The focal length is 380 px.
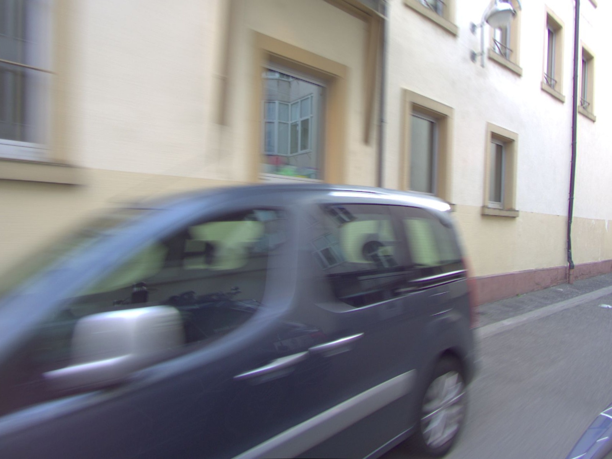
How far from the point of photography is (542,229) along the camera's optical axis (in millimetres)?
9142

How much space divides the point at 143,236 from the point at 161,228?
13cm

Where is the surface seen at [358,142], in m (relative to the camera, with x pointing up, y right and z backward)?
(1.15, 0.71, -5.18)

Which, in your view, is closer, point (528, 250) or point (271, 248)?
point (271, 248)

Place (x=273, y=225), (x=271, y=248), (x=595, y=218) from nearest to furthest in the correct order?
1. (x=273, y=225)
2. (x=271, y=248)
3. (x=595, y=218)

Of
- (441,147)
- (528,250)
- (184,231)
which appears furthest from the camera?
(528,250)

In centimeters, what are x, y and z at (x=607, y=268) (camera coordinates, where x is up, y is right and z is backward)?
(-122, 978, -1231)

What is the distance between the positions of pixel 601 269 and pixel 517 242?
5901 millimetres

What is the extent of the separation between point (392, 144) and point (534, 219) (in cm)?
518

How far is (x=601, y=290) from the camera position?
9.42m

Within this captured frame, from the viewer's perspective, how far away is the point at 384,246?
8.45 ft

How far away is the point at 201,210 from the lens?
1426 mm

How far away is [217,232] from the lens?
1597 mm

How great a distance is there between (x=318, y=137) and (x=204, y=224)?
12.6 feet

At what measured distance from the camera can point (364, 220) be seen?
89.3 inches

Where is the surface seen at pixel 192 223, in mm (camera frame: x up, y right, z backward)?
(25, -456, -1526)

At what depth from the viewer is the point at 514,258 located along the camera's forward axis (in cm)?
820

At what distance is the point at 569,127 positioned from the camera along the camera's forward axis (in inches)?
394

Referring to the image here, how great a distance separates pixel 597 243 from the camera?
11.8 metres

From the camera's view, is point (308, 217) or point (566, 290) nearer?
point (308, 217)

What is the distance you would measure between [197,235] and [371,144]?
415 centimetres

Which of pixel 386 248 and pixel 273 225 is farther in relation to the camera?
pixel 386 248

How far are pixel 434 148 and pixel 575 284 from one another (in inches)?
241
